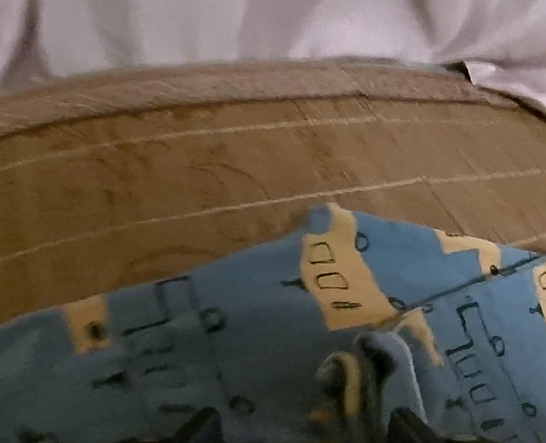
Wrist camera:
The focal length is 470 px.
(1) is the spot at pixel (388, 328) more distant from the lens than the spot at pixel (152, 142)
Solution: nope
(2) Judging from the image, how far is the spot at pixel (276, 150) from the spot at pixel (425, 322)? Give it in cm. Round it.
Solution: 16 centimetres
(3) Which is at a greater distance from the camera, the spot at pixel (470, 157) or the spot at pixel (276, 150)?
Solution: the spot at pixel (470, 157)
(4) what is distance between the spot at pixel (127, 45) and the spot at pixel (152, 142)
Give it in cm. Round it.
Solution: 11 centimetres
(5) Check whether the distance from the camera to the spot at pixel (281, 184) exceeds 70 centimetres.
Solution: nope
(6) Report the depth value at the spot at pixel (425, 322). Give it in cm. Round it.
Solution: 24 centimetres
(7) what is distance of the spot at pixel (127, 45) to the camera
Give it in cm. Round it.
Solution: 36 centimetres
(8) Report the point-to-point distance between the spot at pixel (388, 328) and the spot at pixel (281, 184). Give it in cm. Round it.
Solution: 13 centimetres
